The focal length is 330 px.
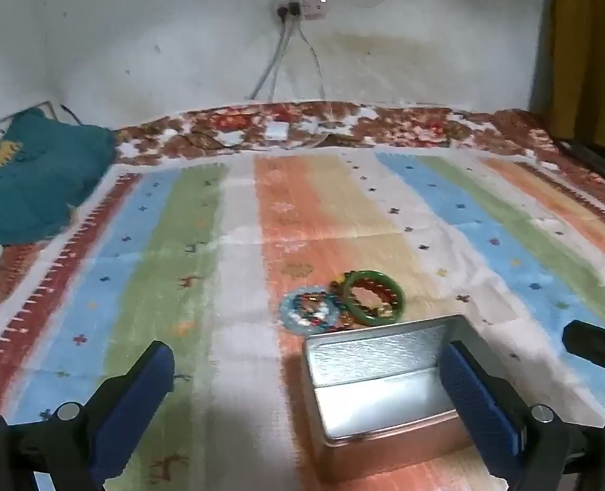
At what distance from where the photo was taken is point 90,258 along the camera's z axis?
0.440 m

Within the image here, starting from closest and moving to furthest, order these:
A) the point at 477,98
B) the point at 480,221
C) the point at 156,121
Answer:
the point at 480,221
the point at 156,121
the point at 477,98

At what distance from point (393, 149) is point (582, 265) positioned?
610mm

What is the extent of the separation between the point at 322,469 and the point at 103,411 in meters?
0.179

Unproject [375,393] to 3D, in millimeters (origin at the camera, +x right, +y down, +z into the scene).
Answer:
(63, 128, 258)

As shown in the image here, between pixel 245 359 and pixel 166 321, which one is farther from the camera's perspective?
pixel 166 321

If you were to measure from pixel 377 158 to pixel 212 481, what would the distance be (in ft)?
2.561

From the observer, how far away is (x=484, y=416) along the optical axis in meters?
0.071

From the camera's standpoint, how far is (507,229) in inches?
19.99

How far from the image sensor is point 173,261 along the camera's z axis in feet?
1.412

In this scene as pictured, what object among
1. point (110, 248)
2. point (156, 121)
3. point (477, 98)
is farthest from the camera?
point (477, 98)

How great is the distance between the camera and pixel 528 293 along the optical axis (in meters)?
0.358

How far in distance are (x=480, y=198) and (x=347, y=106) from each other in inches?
24.65

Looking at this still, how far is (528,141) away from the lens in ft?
3.242

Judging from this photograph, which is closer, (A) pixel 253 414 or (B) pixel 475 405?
(B) pixel 475 405

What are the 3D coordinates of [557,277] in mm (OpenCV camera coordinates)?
(389, 46, 385)

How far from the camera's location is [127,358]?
0.929ft

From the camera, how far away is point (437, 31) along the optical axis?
0.979 meters

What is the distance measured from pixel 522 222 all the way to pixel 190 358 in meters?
0.606

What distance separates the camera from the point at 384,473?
0.622 ft

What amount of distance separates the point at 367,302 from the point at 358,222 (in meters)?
0.191

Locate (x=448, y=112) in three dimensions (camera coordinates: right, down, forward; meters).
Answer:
(0.567, -0.525, 1.112)

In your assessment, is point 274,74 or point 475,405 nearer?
point 475,405
